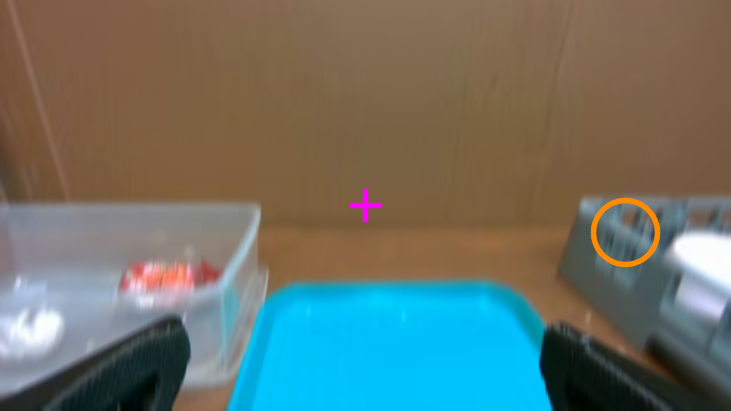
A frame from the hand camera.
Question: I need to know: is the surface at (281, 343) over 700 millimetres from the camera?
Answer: No.

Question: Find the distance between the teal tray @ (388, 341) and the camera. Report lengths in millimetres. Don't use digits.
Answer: Three hundred seventy-nine millimetres.

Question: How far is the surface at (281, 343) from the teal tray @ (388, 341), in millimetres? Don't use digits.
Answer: One hundred nine millimetres.

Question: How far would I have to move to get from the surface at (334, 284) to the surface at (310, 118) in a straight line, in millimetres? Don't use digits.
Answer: Two hundred seventy-two millimetres.

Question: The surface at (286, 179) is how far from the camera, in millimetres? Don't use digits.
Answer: Six hundred thirteen millimetres.

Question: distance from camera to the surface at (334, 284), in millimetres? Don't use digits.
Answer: Four hundred forty-seven millimetres.

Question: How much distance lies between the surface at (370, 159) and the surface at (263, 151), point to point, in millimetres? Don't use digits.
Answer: One hundred seventy-three millimetres.

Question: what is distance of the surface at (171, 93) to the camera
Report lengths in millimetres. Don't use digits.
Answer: Five hundred fifty-six millimetres.

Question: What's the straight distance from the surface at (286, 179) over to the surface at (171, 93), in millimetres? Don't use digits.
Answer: Two hundred thirteen millimetres.

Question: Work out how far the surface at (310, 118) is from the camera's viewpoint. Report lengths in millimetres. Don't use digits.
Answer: Five hundred eighty millimetres.

